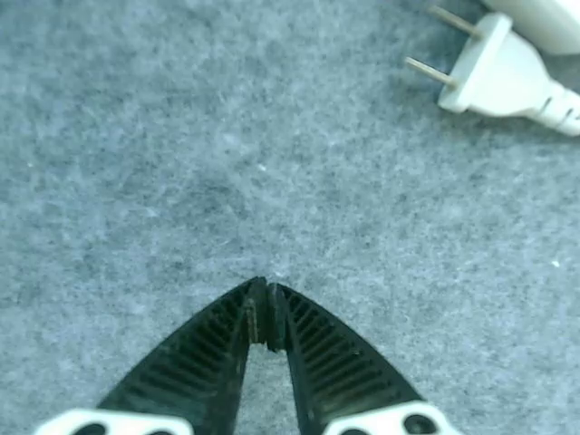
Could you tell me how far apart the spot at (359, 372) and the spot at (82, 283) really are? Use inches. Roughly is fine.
~4 in
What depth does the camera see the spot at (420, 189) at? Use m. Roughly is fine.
~0.12 m
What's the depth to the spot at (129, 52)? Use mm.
~110 mm
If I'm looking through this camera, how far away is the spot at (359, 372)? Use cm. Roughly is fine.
~9 cm
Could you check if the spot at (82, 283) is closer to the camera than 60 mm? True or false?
false
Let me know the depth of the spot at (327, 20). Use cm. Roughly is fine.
~11 cm
